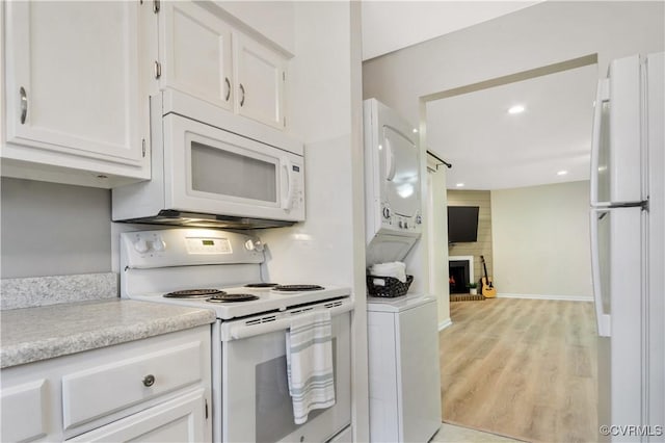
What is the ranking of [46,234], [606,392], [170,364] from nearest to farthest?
[170,364], [46,234], [606,392]

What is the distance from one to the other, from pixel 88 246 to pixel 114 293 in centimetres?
21

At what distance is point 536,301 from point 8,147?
859 centimetres

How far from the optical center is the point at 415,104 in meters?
2.57

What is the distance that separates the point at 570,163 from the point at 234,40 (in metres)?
6.15

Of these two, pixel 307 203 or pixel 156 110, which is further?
pixel 307 203

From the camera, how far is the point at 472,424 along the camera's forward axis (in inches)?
94.9

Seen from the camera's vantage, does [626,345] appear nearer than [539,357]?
Yes

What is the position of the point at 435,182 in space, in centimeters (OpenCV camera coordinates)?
(145, -55, 534)

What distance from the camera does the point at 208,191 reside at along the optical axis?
1.50m

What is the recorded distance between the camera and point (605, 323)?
50.3 inches

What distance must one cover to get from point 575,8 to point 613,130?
4.18ft

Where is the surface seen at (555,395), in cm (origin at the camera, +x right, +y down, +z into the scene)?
(166, 130, 283)

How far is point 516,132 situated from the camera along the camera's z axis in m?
4.44

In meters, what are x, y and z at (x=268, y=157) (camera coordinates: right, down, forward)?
(-0.30, -0.30, 1.76)

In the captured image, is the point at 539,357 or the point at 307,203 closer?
the point at 307,203

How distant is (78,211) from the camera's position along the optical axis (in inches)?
57.6

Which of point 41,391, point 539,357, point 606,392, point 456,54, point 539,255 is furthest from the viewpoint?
point 539,255

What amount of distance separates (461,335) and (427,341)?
292cm

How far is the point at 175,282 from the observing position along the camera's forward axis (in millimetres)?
1682

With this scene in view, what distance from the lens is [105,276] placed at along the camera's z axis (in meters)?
1.50

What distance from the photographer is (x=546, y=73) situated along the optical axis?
7.38 ft

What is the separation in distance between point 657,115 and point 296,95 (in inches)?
58.4
